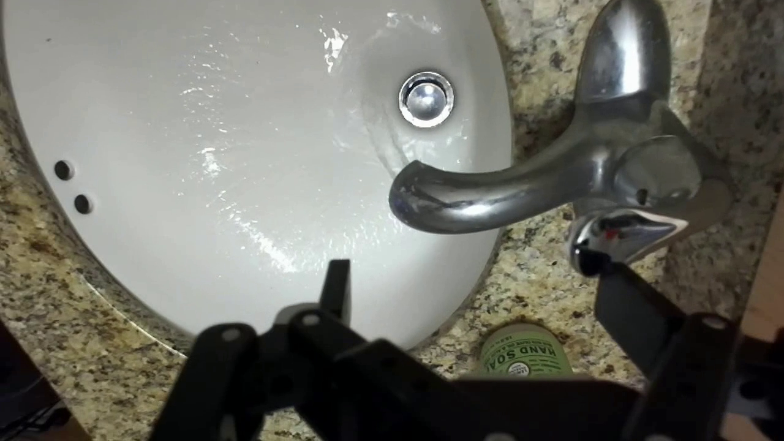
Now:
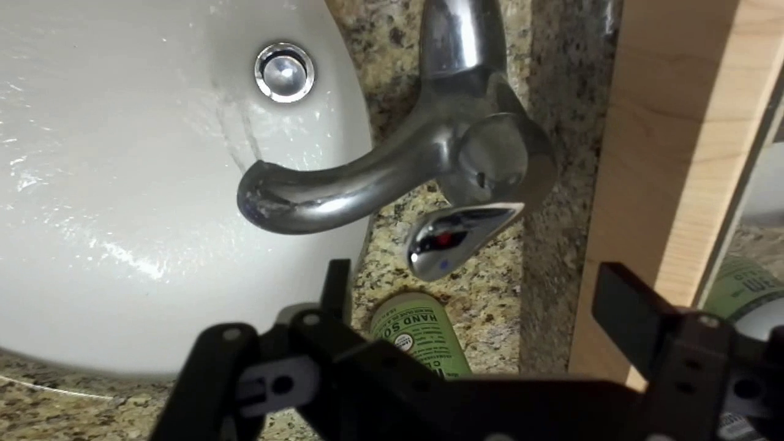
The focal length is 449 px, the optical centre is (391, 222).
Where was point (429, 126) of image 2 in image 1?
[585, 145]
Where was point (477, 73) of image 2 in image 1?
[638, 99]
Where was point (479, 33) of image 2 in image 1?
[645, 61]
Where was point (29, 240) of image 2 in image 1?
[190, 223]
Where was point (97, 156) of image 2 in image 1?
[256, 158]
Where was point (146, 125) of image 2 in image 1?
[299, 136]
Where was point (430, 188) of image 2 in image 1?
[565, 216]
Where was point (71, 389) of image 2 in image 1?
hidden
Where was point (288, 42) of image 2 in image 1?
[433, 71]
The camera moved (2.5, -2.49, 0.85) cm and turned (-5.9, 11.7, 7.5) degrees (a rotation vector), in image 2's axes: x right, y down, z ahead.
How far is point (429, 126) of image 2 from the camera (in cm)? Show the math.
In image 1: (585, 145)
Lens distortion: small
With the camera's turn undone = (585, 145) rotated by (5.9, -11.7, -7.5) degrees = (473, 85)
Disparity in x = 473 - 429 = 44 px
Pixels from centre = 473 - 391 = 82 px
Depth = (focal length * move right - pixels from centre * move ahead) / disparity = (449 * 2.5 - 82 * 0.85) / 44 = (1122.5 - 69.7) / 44 = 1052.8 / 44 = 23.9 cm
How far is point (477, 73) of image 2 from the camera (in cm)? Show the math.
In image 1: (638, 99)
Lens distortion: small
With the camera's turn undone = (638, 99) rotated by (5.9, -11.7, -7.5) degrees = (516, 36)
Disparity in x = 516 - 477 = 39 px
Pixels from centre = 516 - 391 = 125 px
Depth = (focal length * move right - pixels from centre * move ahead) / disparity = (449 * 2.5 - 125 * 0.85) / 39 = (1122.5 - 106.25) / 39 = 1016.25 / 39 = 26.1 cm
